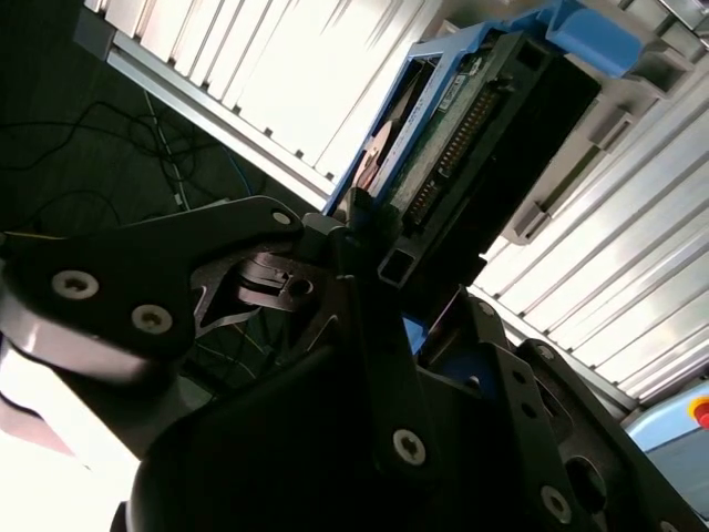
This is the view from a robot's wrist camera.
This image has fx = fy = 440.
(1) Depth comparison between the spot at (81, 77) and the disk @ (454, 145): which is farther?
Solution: spot at (81, 77)
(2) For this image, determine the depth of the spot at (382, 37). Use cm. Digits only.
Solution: 40.8
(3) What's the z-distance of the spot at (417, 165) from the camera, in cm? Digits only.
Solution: 13.4
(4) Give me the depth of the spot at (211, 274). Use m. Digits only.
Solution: 0.094
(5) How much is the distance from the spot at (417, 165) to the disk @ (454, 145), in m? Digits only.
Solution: 0.019
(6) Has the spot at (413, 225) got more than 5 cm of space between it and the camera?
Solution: Yes
